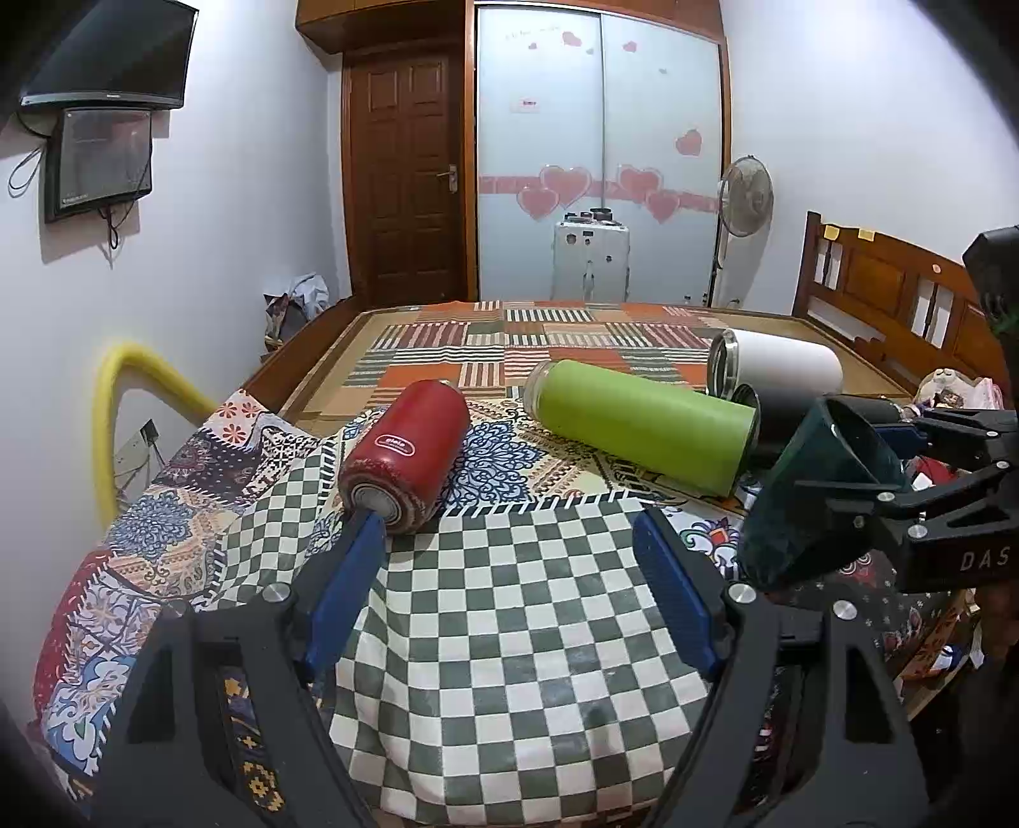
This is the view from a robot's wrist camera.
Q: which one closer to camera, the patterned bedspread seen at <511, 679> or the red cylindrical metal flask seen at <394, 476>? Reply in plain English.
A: In the comparison between the patterned bedspread seen at <511, 679> and the red cylindrical metal flask seen at <394, 476>, the closer to the camera is the patterned bedspread.
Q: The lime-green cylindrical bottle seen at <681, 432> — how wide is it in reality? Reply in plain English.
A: The lime-green cylindrical bottle seen at <681, 432> measures 5.8 cm across.
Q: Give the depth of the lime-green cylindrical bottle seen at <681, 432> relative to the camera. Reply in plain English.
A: Relative to the camera, the lime-green cylindrical bottle seen at <681, 432> sits at a depth of 23.5 cm.
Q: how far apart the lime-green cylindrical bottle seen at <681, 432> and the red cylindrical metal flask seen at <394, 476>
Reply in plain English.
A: The lime-green cylindrical bottle seen at <681, 432> and the red cylindrical metal flask seen at <394, 476> sit about 17.6 cm from each other.
